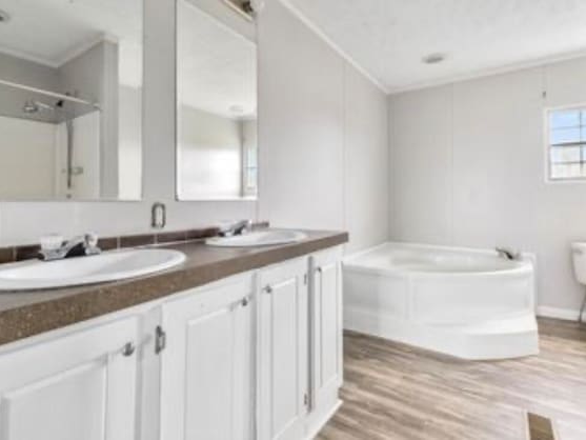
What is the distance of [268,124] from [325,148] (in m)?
0.84

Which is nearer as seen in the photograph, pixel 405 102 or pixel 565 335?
pixel 565 335

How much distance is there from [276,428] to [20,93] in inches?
62.2

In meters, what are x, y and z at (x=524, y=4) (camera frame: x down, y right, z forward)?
(-1.52, 1.63, 2.47)

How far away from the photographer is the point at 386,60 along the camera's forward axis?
3.48m

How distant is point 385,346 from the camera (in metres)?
2.81

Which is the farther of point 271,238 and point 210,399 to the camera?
point 271,238

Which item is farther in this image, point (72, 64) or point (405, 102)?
point (405, 102)

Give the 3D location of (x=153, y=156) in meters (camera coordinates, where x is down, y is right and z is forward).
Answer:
(-0.29, -0.64, 1.55)

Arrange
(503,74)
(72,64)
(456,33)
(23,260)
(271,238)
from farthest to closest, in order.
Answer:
(503,74), (456,33), (271,238), (72,64), (23,260)

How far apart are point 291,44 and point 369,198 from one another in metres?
1.95

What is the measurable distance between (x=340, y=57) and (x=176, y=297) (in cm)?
298

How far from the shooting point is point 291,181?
2.54 meters

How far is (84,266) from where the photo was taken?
43.5 inches

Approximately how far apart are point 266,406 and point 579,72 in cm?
415

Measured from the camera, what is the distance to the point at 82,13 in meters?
1.32

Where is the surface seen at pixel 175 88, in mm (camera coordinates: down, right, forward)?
(-636, -572, 1657)

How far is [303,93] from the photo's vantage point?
2.68 meters

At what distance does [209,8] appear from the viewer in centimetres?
187

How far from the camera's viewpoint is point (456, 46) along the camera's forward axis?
316 centimetres

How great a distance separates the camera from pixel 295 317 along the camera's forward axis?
1.55 m

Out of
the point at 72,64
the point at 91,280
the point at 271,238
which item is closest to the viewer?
the point at 91,280

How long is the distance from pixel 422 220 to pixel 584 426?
2680 mm
